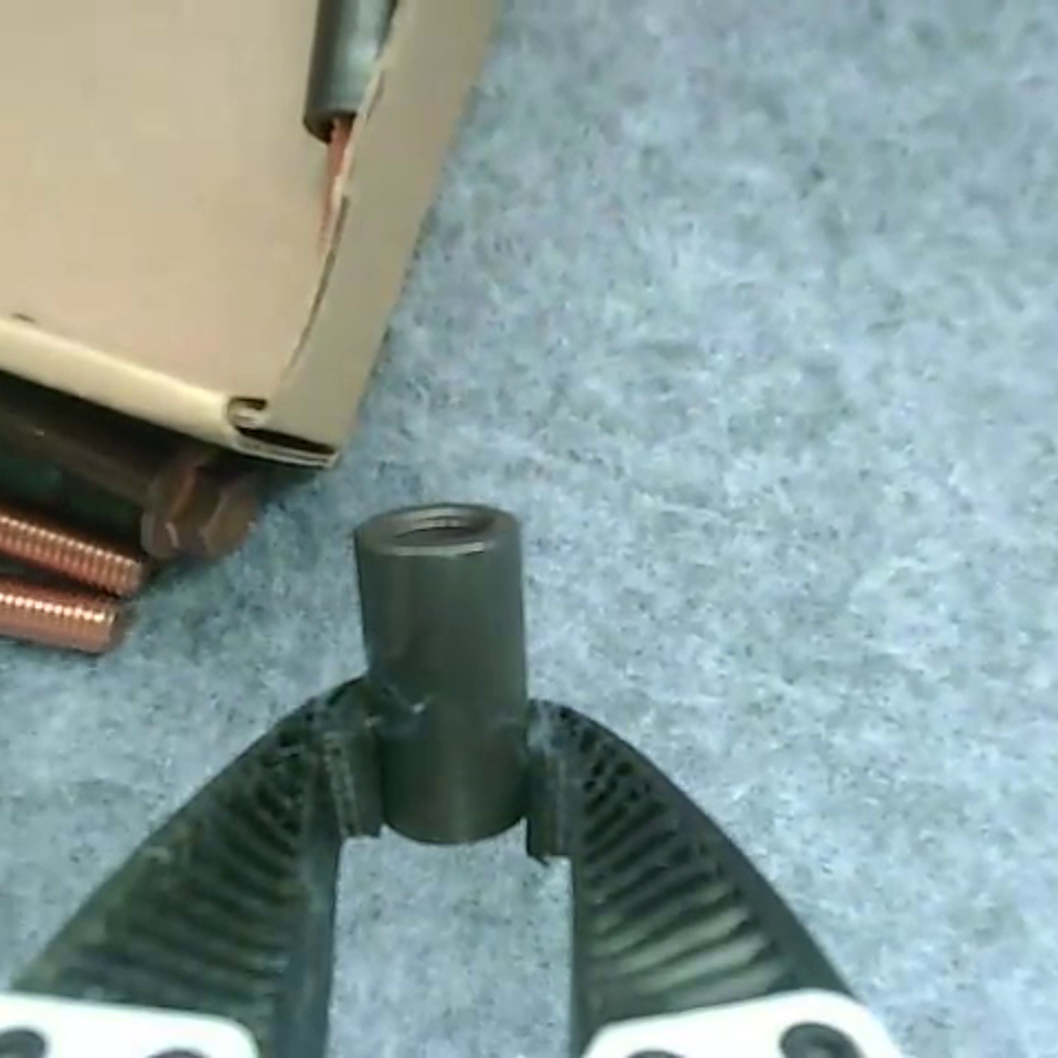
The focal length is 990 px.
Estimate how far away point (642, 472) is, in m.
0.153
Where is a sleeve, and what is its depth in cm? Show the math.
Position in the image: (441, 653)
Endpoints: (436, 505), (451, 842)
Size in pixels = √((451 − 436)² + (842 − 505)²) = 337 px
Actual size ≈ 3.9 cm
Depth = focal length × actual size / size in pixels = 990 × 3.9 / 337 = 11.5 cm
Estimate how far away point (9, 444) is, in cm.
14.9
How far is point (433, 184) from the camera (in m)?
0.147
